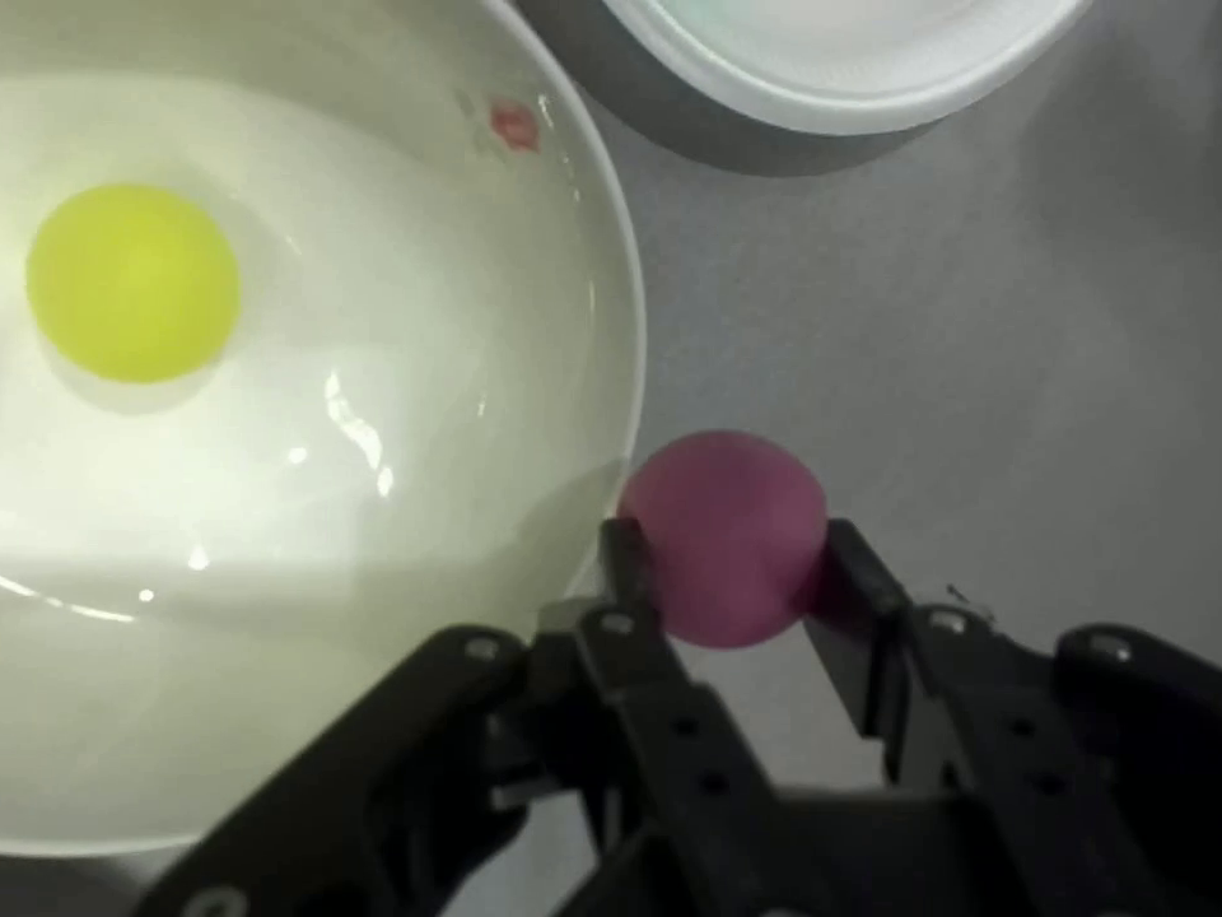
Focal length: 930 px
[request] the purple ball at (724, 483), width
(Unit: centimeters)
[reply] roughly 3.6 cm
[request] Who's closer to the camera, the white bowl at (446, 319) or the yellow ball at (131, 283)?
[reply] The yellow ball is the nearer one.
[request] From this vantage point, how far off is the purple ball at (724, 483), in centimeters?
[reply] Somewhere near 16.3 cm.
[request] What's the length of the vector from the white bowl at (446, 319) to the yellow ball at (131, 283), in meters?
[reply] They're about 0.072 m apart.
